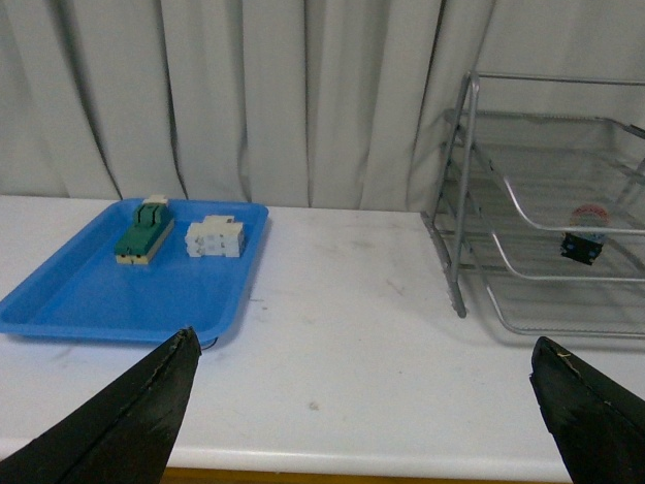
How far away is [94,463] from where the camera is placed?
6.2 cm

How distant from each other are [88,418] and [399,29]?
0.611 metres

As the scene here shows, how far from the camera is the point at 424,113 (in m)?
0.640

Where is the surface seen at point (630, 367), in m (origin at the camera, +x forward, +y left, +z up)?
(0.447, -0.337, -0.138)

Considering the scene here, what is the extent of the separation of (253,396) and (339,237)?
327mm

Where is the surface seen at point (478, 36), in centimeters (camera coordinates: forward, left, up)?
(57.6, -21.8, 28.8)

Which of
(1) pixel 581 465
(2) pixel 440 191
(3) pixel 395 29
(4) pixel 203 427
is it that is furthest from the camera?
(2) pixel 440 191

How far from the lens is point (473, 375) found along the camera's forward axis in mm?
430

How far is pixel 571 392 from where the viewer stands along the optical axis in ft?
0.277

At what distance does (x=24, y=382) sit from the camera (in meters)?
0.406

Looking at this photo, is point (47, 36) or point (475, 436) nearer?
point (475, 436)

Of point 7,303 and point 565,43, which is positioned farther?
point 565,43

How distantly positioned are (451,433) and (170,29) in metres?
0.619

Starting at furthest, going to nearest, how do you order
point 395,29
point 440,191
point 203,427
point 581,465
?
point 440,191, point 395,29, point 203,427, point 581,465

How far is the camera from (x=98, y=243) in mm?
620

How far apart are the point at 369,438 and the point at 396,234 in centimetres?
37.6

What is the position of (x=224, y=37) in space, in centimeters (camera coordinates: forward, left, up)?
(58.5, 13.9, 29.0)

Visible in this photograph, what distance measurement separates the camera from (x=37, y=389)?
0.399 metres

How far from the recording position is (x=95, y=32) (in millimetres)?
593

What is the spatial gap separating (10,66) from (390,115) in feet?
1.940

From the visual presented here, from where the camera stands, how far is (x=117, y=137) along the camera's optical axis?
68.4 cm

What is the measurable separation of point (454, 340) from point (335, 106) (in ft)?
1.265

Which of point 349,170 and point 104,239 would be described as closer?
point 104,239
